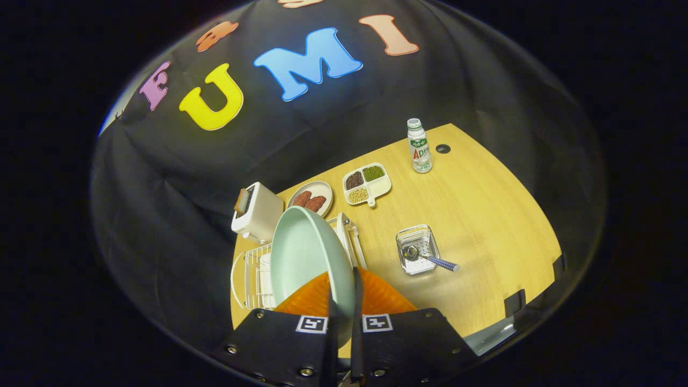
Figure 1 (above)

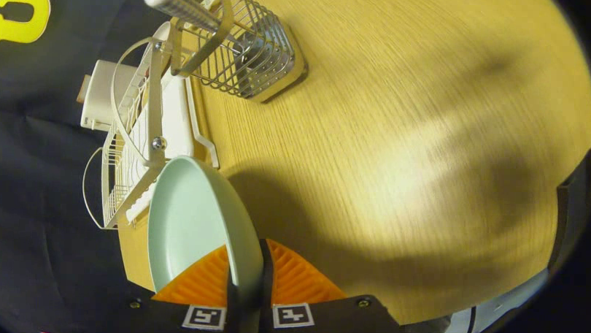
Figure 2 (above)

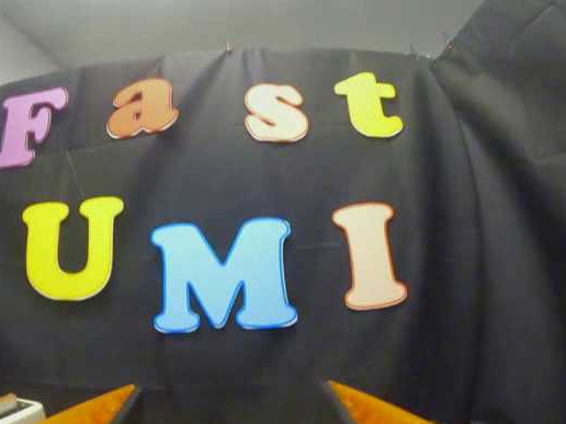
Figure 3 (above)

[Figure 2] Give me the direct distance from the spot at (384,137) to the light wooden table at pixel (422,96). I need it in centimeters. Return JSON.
{"estimate_cm": 4.6}
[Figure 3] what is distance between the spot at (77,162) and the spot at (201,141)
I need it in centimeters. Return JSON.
{"estimate_cm": 34.2}
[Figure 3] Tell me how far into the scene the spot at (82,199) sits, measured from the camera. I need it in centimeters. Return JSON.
{"estimate_cm": 81.1}
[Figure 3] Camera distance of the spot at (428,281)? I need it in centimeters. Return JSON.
{"estimate_cm": 83.2}
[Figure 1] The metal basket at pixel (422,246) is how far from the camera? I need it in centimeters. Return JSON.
{"estimate_cm": 34.0}
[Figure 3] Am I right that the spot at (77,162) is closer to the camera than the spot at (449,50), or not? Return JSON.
{"estimate": true}
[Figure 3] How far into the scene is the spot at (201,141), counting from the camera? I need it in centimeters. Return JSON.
{"estimate_cm": 88.9}
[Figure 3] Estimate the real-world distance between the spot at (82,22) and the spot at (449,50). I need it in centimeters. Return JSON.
{"estimate_cm": 186.9}
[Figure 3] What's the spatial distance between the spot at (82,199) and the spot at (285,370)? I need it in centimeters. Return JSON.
{"estimate_cm": 69.8}
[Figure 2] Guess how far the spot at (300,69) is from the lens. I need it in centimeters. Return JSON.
{"estimate_cm": 19.6}
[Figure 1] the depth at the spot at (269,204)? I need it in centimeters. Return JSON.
{"estimate_cm": 60.3}
